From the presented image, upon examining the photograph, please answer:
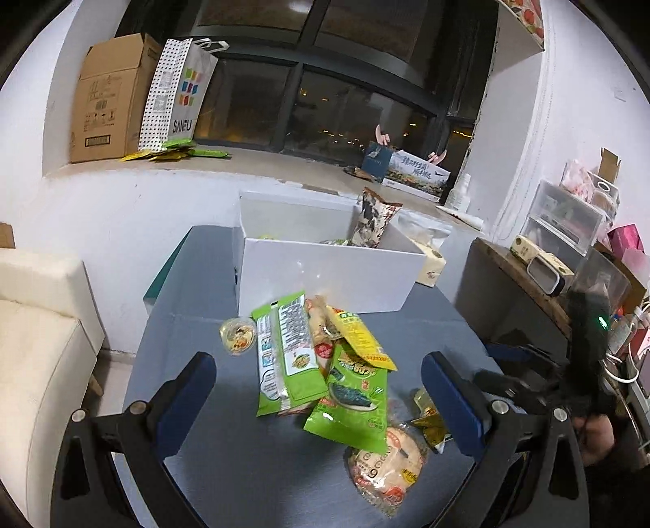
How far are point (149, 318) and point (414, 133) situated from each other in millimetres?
1272

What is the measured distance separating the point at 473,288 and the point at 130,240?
1.18 meters

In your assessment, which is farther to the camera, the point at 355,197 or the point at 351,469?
the point at 355,197

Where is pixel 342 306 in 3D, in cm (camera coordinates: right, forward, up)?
(3.3, 37.7, -3.7)

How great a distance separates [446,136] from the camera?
3.169 feet

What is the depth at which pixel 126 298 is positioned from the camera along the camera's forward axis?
58.1 cm

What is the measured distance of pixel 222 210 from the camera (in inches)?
20.51

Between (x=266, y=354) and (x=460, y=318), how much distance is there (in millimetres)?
424

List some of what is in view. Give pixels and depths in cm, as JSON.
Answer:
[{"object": "yellow pack", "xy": [358, 337], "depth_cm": 30.6}, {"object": "green seaweed pack", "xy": [353, 397], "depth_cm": 22.6}, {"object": "wooden shelf", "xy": [524, 276], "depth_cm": 54.4}, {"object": "patterned bag", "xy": [373, 220], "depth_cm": 45.8}, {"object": "long green pack", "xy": [284, 357], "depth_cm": 24.9}, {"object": "round rice cracker pack", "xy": [386, 458], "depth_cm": 18.7}]

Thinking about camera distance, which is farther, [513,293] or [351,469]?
[513,293]

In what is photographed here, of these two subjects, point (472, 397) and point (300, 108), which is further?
point (300, 108)

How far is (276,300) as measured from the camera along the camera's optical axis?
0.33m

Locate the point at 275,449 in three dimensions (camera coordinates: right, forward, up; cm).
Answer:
(-4.2, 19.4, -15.8)

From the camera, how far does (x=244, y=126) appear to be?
869mm

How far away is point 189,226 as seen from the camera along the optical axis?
0.52 meters

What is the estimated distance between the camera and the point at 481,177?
0.76 m

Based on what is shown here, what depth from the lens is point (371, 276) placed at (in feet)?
1.18

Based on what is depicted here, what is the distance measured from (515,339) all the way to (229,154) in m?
1.57
